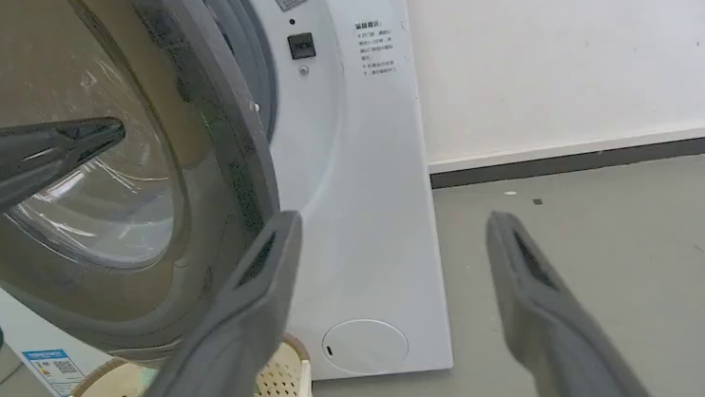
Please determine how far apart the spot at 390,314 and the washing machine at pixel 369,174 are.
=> The segment joining the spot at 390,314 and the washing machine at pixel 369,174 has a length of 20.1 cm.
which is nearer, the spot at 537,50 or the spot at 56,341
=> The spot at 537,50 and the spot at 56,341 differ in depth, and the closer of them is the spot at 56,341.
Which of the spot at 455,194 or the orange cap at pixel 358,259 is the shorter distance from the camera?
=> I can't see the orange cap here.
